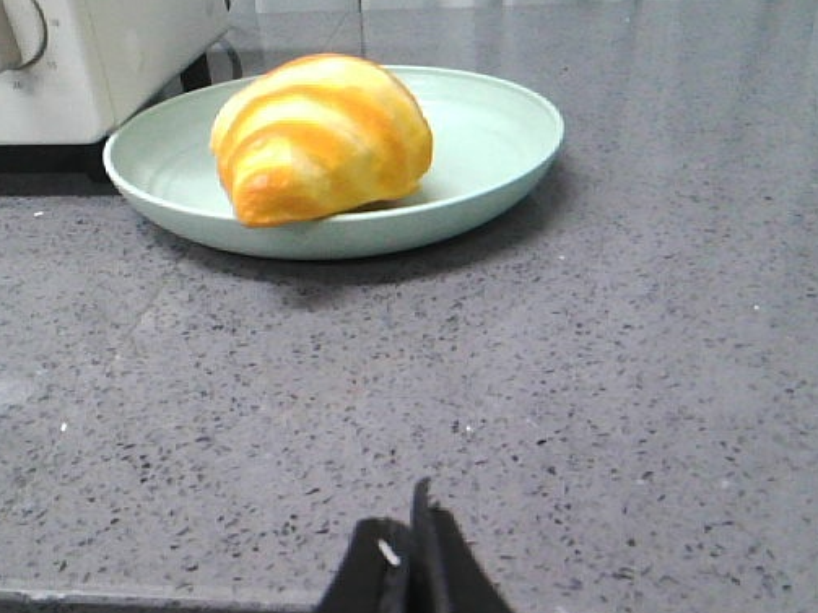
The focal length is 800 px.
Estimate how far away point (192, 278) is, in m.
0.300
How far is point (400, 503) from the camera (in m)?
0.198
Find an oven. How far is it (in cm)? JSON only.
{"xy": [57, 54], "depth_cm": 32.8}
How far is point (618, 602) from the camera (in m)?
0.170
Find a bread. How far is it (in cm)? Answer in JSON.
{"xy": [319, 137], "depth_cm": 26.3}
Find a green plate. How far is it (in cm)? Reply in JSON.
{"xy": [503, 142], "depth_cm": 37.9}
